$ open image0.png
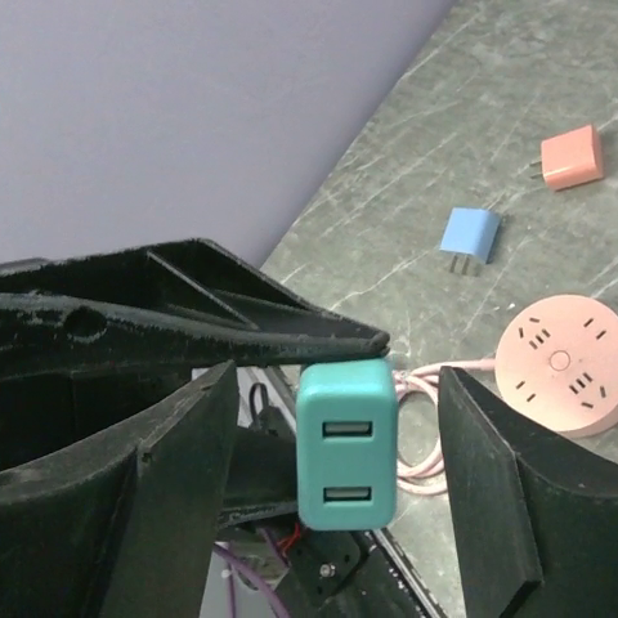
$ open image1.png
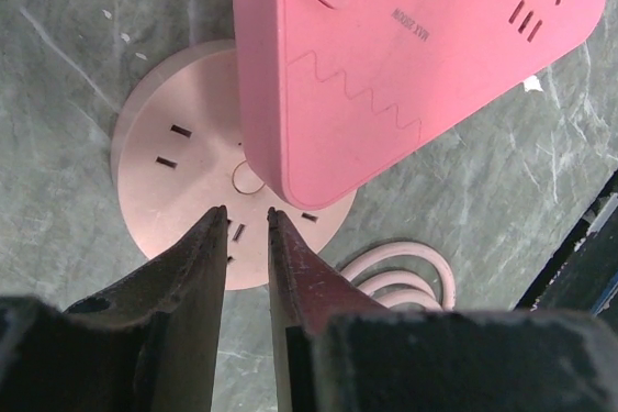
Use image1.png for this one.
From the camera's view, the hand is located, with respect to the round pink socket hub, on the right.
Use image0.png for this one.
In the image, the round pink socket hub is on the right.
